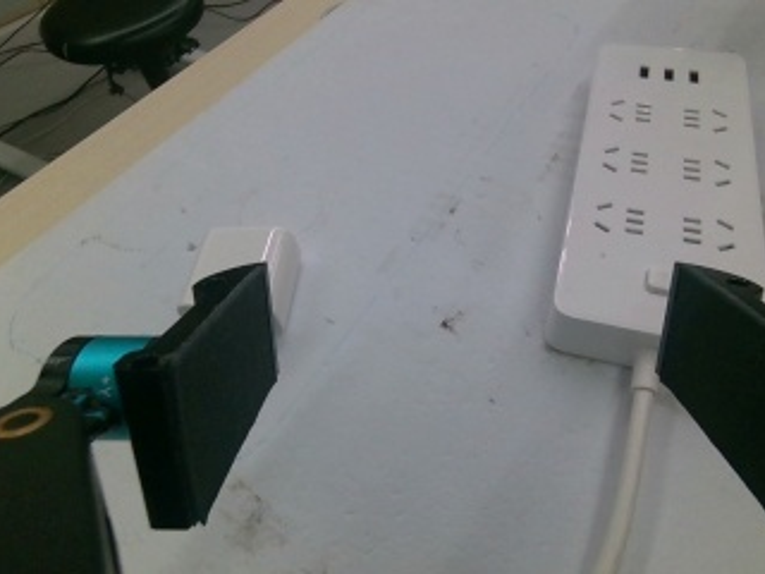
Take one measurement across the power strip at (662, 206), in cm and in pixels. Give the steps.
Physical size ≈ 8.4 cm
Endpoints: (575, 190), (760, 225)
Apparent size = √((760 - 575)² + (225 - 190)²) = 188 px
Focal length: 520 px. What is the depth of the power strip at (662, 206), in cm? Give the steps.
Depth = focal length · physical size / apparent size = 520 · 8.4 / 188 = 23.2 cm
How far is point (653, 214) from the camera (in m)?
0.244
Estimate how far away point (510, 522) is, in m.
0.197
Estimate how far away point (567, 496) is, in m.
0.200
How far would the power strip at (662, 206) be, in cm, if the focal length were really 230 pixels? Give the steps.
Depth = focal length · physical size / apparent size = 230 · 8.4 / 188 = 10.3 cm
